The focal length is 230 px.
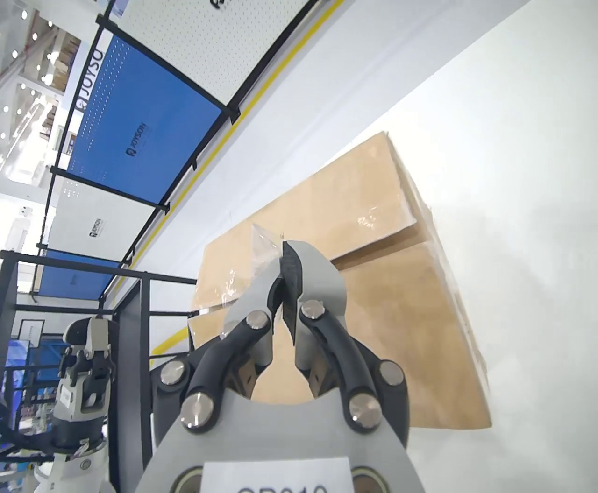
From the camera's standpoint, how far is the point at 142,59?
1.58 metres

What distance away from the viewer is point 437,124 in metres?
0.32

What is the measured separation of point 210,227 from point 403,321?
2041 mm

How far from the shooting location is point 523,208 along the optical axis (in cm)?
24.2

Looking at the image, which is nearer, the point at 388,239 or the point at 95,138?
the point at 388,239

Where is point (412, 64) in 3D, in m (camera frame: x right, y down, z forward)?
(0.623, -0.963, 1.024)

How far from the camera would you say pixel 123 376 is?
0.73 metres

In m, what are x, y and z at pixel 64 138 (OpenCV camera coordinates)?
(-2.061, -1.098, 1.926)

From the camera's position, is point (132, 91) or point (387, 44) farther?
point (132, 91)

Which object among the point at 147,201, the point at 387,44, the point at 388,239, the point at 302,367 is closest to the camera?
the point at 302,367

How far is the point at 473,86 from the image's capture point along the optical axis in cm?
29.5

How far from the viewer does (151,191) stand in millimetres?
2672

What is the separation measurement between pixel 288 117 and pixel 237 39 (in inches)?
31.02

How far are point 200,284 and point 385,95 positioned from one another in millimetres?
1311

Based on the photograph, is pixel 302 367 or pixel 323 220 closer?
pixel 302 367

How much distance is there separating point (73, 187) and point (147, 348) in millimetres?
2725

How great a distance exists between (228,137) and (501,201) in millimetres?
2376

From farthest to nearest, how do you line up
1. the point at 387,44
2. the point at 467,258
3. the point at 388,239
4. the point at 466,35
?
the point at 387,44 → the point at 466,35 → the point at 467,258 → the point at 388,239

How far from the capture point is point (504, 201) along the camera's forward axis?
0.26 m

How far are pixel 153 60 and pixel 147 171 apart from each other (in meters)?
1.13

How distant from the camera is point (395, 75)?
107.7cm

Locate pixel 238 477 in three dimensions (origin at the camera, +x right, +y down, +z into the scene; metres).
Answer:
(-0.011, 0.047, 0.048)

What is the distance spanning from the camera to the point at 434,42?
0.96 m
